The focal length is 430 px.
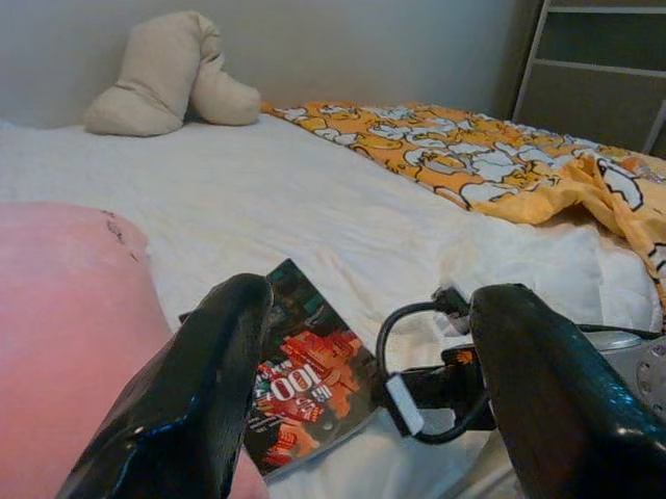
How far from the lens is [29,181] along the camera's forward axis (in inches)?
31.70

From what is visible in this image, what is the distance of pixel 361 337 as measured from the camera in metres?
0.48

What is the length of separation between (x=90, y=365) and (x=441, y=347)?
35.0 centimetres

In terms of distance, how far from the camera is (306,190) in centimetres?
85.6

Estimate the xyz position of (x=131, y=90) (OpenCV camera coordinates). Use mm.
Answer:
(-545, -419, 1125)

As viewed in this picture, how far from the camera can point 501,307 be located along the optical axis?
0.09 m

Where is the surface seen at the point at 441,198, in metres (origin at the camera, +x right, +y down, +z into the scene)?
(0.215, -0.105, 0.876)

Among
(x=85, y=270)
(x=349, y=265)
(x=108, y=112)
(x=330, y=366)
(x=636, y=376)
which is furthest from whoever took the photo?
(x=108, y=112)

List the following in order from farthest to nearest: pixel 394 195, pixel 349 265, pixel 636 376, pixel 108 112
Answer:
1. pixel 108 112
2. pixel 394 195
3. pixel 349 265
4. pixel 636 376

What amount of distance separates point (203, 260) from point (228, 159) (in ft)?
1.48

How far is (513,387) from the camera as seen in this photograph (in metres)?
0.08

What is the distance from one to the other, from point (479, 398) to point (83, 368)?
0.832 feet

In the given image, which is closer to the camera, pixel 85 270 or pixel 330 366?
pixel 85 270

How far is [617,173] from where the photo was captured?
794mm

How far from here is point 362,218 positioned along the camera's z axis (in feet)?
2.49

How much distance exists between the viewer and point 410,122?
1.47 meters

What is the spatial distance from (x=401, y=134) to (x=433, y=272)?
0.79 m

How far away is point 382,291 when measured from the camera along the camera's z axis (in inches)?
22.10

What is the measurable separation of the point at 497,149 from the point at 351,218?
0.68 metres

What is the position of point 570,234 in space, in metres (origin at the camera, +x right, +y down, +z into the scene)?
(0.420, -0.026, 0.763)

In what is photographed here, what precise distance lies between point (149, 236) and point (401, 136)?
844 millimetres

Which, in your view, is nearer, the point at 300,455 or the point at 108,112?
the point at 300,455
